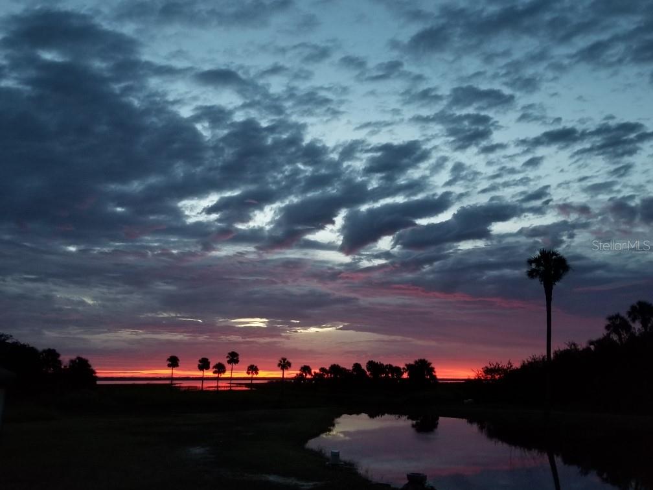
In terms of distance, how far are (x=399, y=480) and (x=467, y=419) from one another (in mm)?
38566

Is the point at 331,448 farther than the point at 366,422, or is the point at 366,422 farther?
the point at 366,422

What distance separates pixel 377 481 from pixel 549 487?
8.30 m

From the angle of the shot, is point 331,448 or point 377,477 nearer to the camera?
point 377,477

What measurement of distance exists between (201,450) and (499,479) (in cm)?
1408

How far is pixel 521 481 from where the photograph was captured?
26.4m

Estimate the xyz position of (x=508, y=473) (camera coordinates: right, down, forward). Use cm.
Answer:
(873, 1098, 2858)

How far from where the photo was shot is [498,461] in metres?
32.3

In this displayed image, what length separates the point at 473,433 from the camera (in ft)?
155

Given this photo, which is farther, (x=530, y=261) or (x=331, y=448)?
(x=530, y=261)

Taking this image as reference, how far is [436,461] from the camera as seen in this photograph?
31.2 m

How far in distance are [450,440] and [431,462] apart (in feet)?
39.0

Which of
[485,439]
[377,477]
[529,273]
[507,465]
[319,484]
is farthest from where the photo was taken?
[529,273]

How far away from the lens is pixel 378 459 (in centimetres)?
3123

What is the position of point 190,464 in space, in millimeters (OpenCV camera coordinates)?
(-5601, 9007, 24422)

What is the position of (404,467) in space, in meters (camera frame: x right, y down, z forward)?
(3.77, 10.75, 28.72)

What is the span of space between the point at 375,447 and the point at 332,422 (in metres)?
17.6

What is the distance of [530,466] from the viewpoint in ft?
100

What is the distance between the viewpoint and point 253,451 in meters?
28.8

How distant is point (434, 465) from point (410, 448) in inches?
274

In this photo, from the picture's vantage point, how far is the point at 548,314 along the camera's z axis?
50.2m

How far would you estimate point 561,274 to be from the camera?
5100 centimetres

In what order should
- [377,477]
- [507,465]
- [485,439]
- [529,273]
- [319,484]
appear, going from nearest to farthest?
[319,484], [377,477], [507,465], [485,439], [529,273]
